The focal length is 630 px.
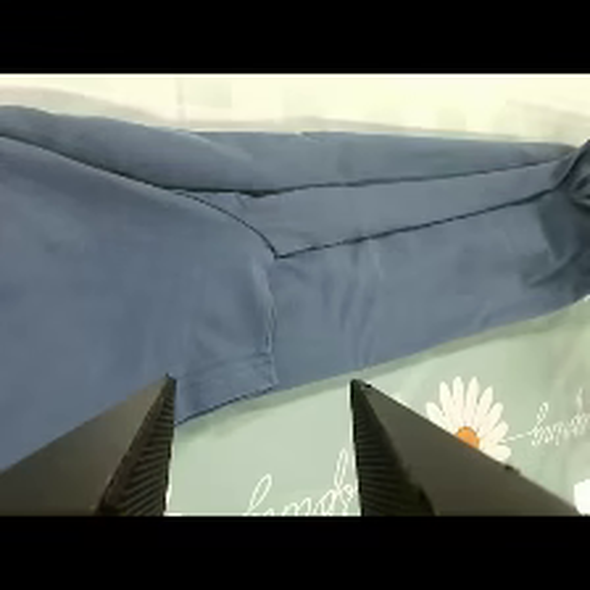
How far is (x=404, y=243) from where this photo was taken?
0.478 meters

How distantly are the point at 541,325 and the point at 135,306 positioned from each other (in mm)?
394

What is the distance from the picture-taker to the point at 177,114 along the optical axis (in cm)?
37.2

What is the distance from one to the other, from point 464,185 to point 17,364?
378 millimetres

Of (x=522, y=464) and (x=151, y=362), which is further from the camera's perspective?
(x=522, y=464)

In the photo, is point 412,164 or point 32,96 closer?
point 32,96

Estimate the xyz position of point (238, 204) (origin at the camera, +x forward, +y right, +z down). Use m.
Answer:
(0.391, -0.023, -0.062)

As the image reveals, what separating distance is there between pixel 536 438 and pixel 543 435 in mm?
12

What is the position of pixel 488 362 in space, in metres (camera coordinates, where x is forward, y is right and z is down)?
(0.529, 0.179, 0.048)

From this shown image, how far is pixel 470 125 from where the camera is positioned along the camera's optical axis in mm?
535

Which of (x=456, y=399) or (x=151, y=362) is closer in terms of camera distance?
(x=151, y=362)

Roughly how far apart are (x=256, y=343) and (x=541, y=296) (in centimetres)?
31.6

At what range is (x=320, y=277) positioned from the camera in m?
0.428

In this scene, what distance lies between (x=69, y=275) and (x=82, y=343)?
36mm

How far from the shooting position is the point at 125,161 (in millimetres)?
349

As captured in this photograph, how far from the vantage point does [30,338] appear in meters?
0.314

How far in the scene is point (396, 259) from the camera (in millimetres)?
472

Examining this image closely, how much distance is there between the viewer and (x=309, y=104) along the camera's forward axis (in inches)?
17.01

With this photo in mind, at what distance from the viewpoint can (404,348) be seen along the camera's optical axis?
47.1 cm

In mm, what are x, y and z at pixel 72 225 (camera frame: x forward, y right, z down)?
(330, -106, -42)

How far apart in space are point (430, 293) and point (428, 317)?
1.9 centimetres
